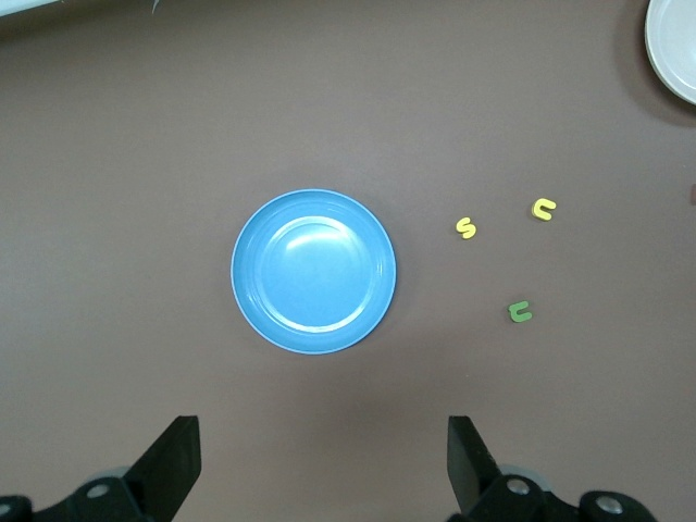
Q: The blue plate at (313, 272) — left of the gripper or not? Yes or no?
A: Yes
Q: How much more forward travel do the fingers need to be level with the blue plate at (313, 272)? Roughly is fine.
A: 36 centimetres
